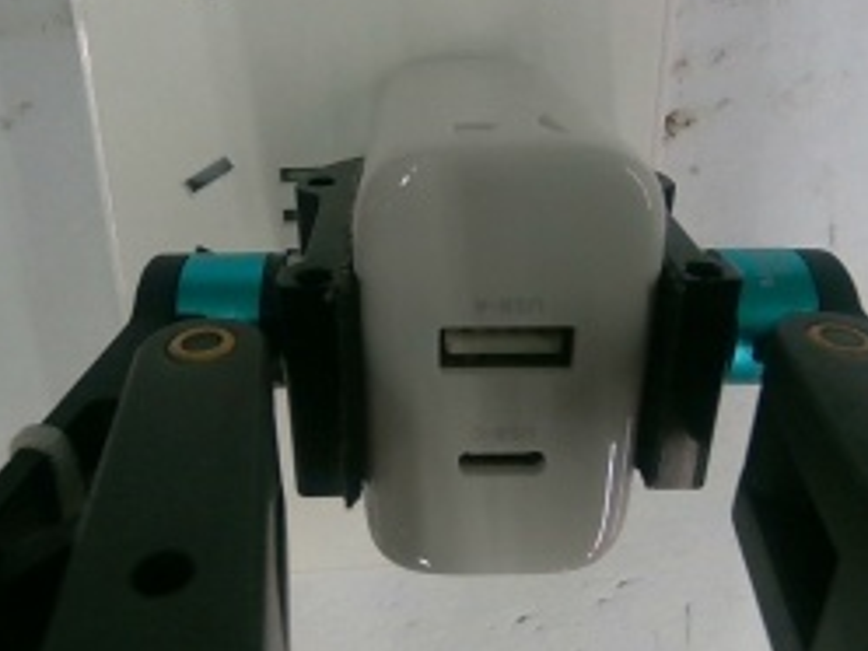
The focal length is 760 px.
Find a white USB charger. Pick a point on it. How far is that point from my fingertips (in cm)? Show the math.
Where the fingertips would meet: pixel (475, 323), depth ~ 11.2 cm
White USB charger: pixel (498, 197), depth ~ 7.7 cm
Forward = object depth - fingertip depth = 7.7 - 11.2 = -3.5 cm
Right of the fingertips ~ 0.0 cm
Down from the fingertips ~ -1.5 cm
Distance = sqrt(forward**2 + right**2 + down**2) = sqrt((-3.5)**2 + 0.0**2 + (-1.5)**2) = 3.8 cm
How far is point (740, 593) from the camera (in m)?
0.195
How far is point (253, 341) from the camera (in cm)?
7.6
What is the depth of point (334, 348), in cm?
8.1
